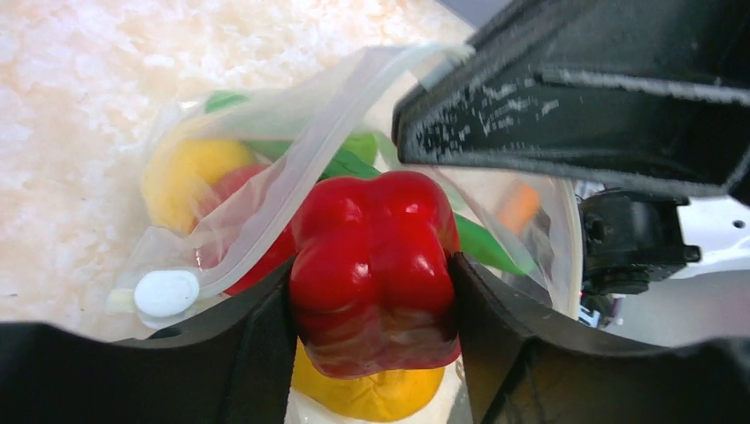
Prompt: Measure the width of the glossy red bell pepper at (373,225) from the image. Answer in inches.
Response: Maybe 1.8 in.

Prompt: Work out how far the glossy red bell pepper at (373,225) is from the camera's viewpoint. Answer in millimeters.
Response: About 112 mm.

